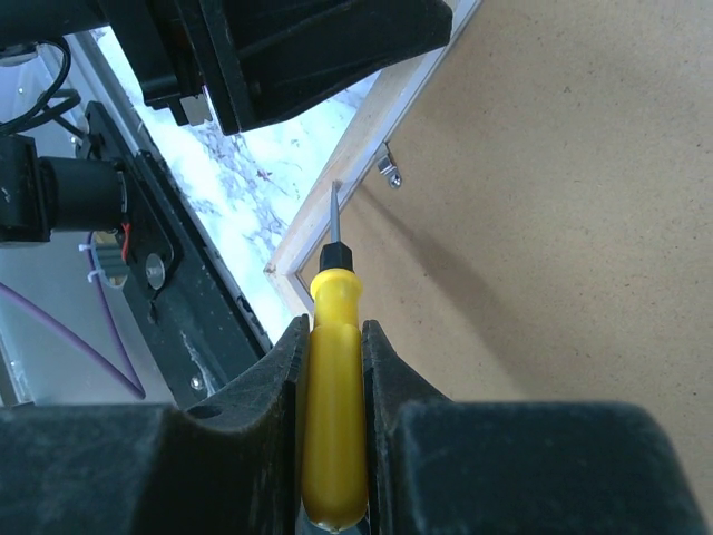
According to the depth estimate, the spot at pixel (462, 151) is 18cm from the camera.
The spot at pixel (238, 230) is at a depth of 31cm.
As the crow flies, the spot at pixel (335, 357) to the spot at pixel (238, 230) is 21cm.
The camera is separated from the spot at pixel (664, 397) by 14cm.
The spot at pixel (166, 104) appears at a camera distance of 12cm.
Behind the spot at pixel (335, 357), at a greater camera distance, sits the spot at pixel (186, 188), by 22cm.
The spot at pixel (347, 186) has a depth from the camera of 21cm.
